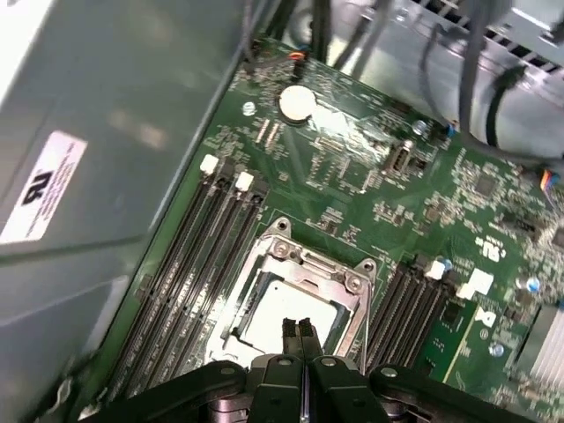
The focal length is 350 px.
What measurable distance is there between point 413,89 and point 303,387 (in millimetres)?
194

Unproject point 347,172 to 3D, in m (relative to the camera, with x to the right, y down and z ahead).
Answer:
(0.040, -0.027, 0.207)

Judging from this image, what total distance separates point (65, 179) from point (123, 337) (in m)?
0.132

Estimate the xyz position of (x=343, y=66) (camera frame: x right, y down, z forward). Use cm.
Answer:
(4.0, -9.7, 22.2)

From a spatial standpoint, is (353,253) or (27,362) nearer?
(27,362)

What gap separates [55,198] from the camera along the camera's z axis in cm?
9.7

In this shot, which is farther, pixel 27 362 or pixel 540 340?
pixel 540 340

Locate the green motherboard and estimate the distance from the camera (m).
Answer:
(352, 167), 0.207 m

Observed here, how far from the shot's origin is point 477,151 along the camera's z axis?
0.691ft

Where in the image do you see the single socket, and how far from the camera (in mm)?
[357,283], 200 mm

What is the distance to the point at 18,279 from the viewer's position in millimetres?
98

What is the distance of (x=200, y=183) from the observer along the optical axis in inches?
7.74

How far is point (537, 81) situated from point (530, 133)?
0.110 ft

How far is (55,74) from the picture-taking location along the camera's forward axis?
7.6 cm

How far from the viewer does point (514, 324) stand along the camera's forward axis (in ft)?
0.696

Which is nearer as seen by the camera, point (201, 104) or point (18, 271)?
point (18, 271)

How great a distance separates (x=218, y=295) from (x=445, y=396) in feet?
0.439

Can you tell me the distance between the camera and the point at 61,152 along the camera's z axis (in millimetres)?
91

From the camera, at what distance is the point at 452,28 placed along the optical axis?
220mm
